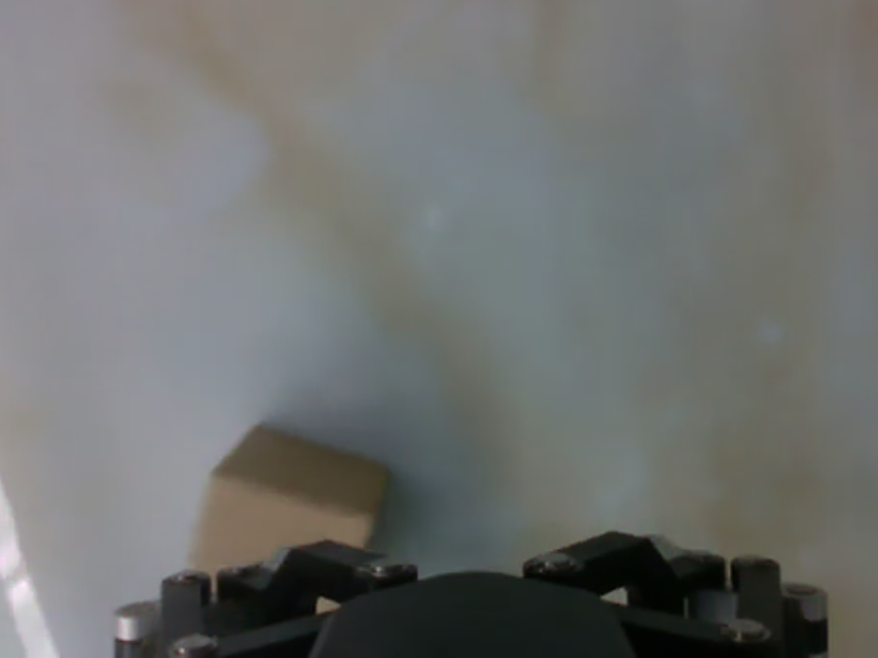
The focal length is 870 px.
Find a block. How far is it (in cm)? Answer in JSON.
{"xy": [296, 492], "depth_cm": 31.0}
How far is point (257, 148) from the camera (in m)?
0.341
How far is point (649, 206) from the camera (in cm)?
34.7
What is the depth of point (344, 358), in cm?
35.5
